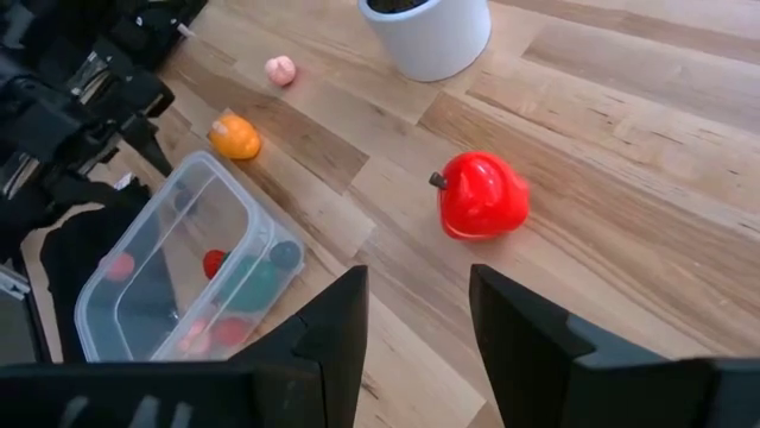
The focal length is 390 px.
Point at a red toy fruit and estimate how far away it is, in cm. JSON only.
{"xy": [483, 192], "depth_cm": 23.5}
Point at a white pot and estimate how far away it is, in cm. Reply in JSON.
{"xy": [434, 36], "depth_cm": 29.6}
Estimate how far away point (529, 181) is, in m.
0.276
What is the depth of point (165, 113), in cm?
53.8
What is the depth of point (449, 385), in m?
0.252
